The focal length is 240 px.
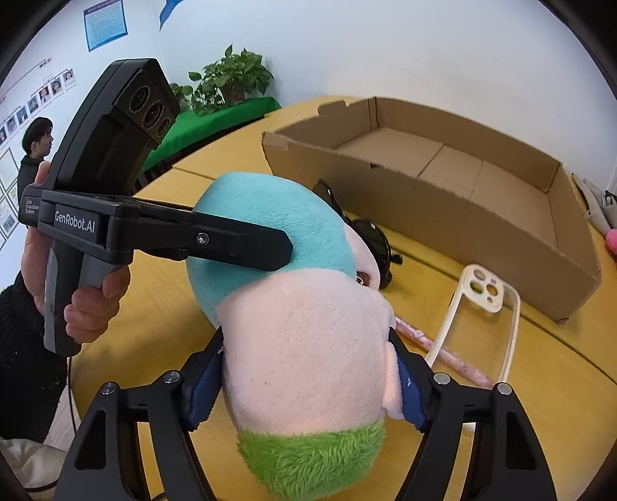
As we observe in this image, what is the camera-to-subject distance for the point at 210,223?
3.53 inches

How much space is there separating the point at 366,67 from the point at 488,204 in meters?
0.827

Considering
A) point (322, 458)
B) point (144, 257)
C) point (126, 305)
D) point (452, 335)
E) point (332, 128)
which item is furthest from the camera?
point (332, 128)

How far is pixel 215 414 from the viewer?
154 millimetres

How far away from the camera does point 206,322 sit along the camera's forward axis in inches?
8.36

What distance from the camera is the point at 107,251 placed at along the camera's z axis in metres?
0.068

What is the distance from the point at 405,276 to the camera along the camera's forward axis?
21.8cm

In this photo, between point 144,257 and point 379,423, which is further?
point 144,257

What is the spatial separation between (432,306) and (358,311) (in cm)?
13.6

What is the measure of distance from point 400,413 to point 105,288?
0.171m

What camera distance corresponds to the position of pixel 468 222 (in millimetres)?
178

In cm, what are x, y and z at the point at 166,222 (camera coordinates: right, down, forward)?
(-5.4, -1.7, 8.0)

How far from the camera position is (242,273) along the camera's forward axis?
10.9 centimetres

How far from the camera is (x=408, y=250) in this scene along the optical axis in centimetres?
23.3

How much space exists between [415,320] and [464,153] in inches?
16.02

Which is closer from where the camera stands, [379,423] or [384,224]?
[379,423]

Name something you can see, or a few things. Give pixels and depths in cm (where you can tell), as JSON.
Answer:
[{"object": "clear phone case", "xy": [488, 312]}, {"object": "person", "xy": [32, 153]}, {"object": "pink stick", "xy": [443, 353], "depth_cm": 15.9}]

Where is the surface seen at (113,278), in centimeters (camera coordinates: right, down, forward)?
(-11.8, 0.8, 11.0)
